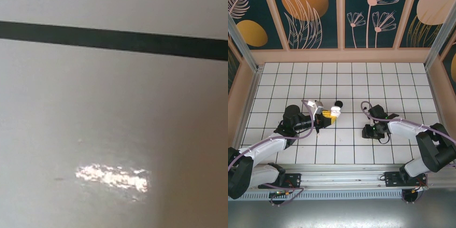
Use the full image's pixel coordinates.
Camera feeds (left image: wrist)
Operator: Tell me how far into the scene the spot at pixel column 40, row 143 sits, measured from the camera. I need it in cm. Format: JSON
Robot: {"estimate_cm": 10.6}
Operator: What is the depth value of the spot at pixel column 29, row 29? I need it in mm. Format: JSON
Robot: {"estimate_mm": 98}
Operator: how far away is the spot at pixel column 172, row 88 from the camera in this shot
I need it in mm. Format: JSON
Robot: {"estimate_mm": 86}
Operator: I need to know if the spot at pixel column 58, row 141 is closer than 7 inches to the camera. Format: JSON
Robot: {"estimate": true}
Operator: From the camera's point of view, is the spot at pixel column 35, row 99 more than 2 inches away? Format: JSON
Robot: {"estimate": true}
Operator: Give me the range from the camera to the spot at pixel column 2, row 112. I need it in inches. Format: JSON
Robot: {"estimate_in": 4.3}
